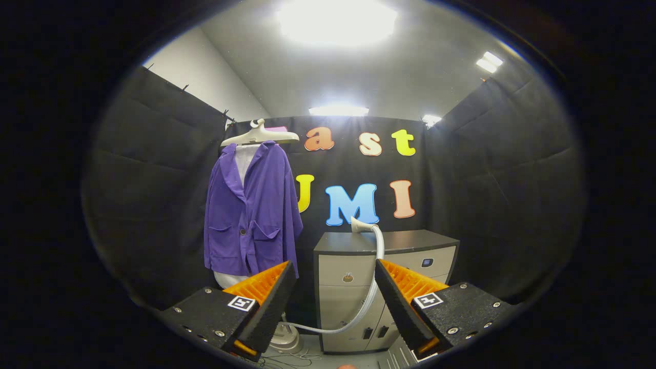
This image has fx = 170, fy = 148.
Prompt: Estimate the camera's range to the purple jacket @ 251,210.
1: 52.3 cm
2: 34.5 cm
Response: 1: 52.3 cm

Prompt: Estimate the camera's range to the grey cabinet @ 410,242.
1: 55.9 cm
2: 81.0 cm
3: 117.2 cm
Response: 1: 55.9 cm

Prompt: Estimate the camera's range to the white garment @ 229,280.
1: 45.1 cm
2: 80.3 cm
3: 25.4 cm
Response: 1: 45.1 cm

Prompt: Estimate the camera's range to the spot at pixel 205,172.
1: 191.2 cm
2: 100.4 cm
3: 27.7 cm
4: 52.7 cm
Response: 2: 100.4 cm

Prompt: Estimate the camera's range to the spot at pixel 274,120.
1: 404.0 cm
2: 126.8 cm
3: 721.2 cm
4: 226.3 cm
Response: 2: 126.8 cm

